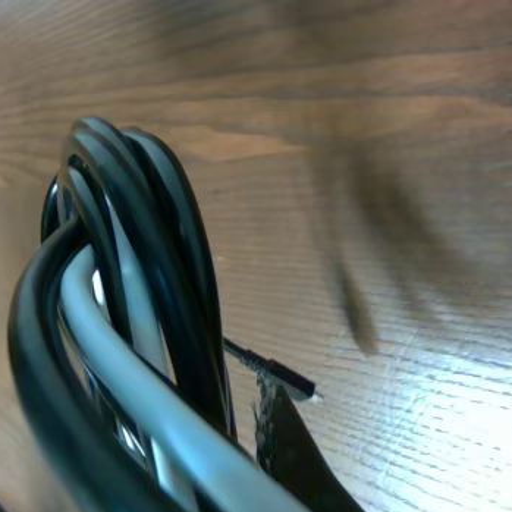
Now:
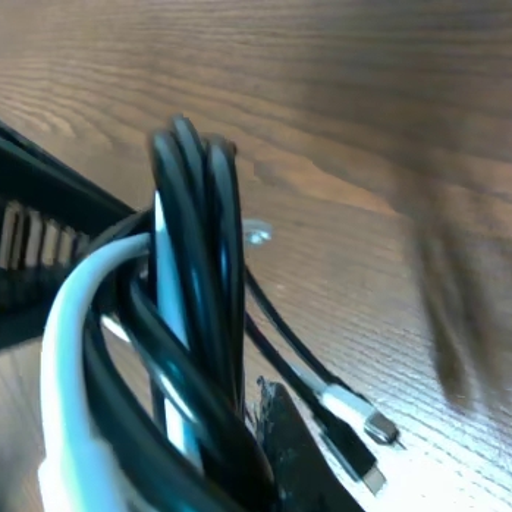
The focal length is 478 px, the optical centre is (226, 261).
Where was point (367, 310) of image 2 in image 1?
[301, 251]
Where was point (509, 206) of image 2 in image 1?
[389, 99]
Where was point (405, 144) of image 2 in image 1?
[280, 77]
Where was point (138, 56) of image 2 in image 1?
[33, 88]
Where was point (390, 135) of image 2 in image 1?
[265, 74]
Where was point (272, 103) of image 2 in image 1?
[156, 85]
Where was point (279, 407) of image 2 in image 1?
on the gripper
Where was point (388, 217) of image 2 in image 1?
[289, 154]
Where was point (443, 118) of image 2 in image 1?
[304, 37]
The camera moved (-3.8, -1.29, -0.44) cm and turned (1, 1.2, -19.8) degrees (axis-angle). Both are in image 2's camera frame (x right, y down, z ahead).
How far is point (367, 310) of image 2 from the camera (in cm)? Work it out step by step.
Match in image 1: (301, 251)
Lens distortion: small
Without the rotation = (301, 251) rotated by (-1, -1.2, 19.8) degrees = (289, 283)
Parallax in x = 289 - 367 = -78 px
Pixels from centre = 289 - 226 = 63 px
Depth = (focal length × move right - pixels from centre × move ahead) / parallax = (478 × (-3.8) - 63 × (-0.44)) / (-78) = (-1816.4 - (-27.72)) / (-78) = -1788.68 / (-78) = 22.9 cm
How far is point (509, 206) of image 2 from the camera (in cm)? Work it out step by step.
Match in image 1: (389, 99)
Lens distortion: small
Without the rotation = (389, 99) rotated by (-1, -1.2, 19.8) degrees = (420, 171)
Parallax in x = 420 - 509 = -89 px
Pixels from centre = 420 - 226 = 194 px
Depth = (focal length × move right - pixels from centre × move ahead) / parallax = (478 × (-3.8) - 194 × (-0.44)) / (-89) = (-1816.4 - (-85.36)) / (-89) = -1731.04 / (-89) = 19.4 cm
